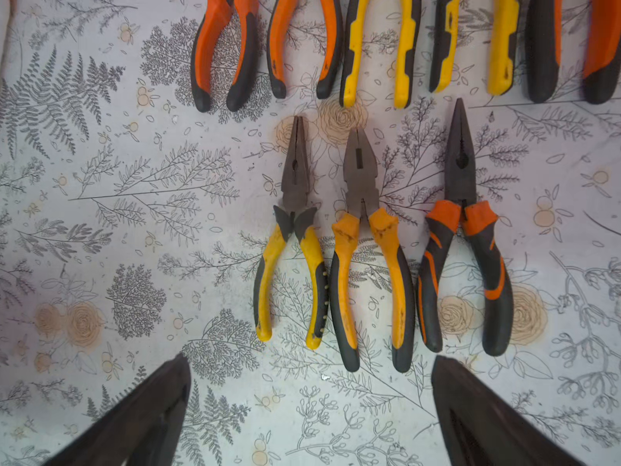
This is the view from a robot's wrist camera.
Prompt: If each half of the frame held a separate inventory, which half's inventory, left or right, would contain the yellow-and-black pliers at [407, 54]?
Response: right

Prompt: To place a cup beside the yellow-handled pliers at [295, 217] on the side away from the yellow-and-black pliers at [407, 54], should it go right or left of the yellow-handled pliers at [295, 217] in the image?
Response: left

